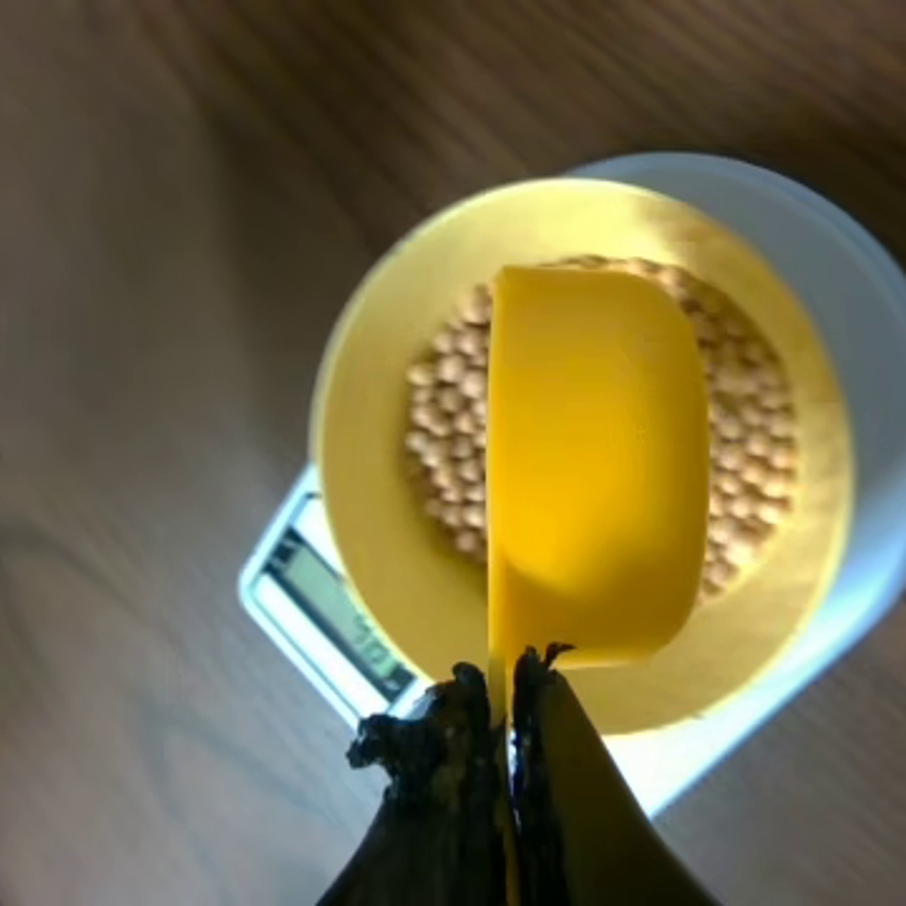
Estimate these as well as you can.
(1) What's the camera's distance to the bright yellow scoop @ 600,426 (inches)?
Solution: 4.5 in from the camera.
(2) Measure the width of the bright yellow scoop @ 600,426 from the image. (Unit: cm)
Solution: Around 3.2 cm across.
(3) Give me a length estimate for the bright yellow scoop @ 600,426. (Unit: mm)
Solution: It measures roughly 59 mm.
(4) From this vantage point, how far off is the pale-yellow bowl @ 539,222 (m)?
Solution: Maybe 0.181 m.
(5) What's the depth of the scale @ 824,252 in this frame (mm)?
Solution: It's about 184 mm away.
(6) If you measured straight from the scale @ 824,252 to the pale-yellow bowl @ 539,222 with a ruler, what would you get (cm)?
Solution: ~6.5 cm
